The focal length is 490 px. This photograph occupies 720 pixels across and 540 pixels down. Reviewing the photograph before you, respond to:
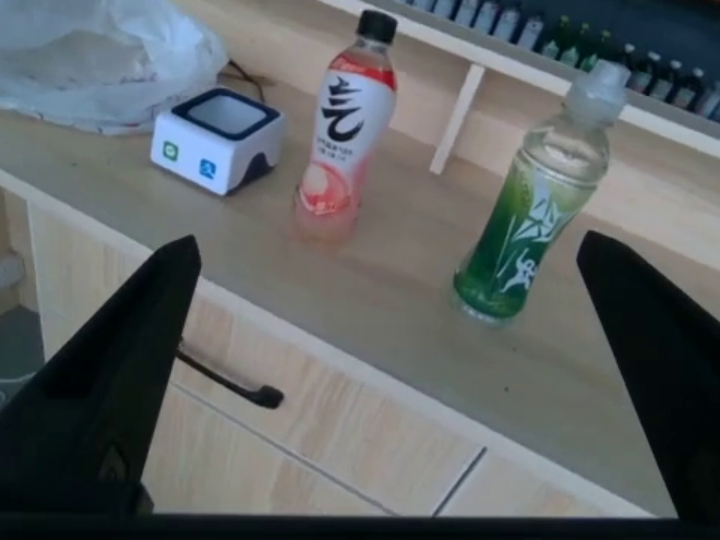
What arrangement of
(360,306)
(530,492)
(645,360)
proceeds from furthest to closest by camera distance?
(360,306)
(530,492)
(645,360)

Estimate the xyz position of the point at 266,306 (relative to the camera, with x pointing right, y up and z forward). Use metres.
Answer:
(-0.077, -0.031, 0.402)

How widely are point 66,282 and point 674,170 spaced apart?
75.5cm

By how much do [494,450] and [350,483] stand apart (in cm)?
15.9

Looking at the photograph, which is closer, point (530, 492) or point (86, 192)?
point (530, 492)

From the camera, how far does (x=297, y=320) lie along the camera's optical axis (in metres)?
0.401

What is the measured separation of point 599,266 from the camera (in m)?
0.115

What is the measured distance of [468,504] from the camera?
409 mm

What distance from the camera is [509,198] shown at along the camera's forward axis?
1.281ft

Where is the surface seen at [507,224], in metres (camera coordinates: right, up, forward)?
(0.118, 0.036, 0.395)

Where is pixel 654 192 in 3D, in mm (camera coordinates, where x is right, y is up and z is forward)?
(414, 108, 691)

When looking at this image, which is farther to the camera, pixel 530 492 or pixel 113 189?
pixel 113 189

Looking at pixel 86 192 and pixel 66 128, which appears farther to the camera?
pixel 66 128

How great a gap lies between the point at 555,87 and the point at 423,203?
21.1 cm

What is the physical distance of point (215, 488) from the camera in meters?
0.572

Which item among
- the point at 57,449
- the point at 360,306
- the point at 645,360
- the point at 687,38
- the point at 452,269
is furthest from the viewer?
the point at 687,38

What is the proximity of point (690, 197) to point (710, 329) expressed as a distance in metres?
0.715

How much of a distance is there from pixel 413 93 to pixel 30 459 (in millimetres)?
779

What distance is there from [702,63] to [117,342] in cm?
189.0

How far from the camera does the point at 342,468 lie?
44.8 centimetres

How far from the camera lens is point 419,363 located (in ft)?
1.301

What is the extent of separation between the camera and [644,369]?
0.321 ft

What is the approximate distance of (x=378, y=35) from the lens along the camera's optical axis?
1.238 feet
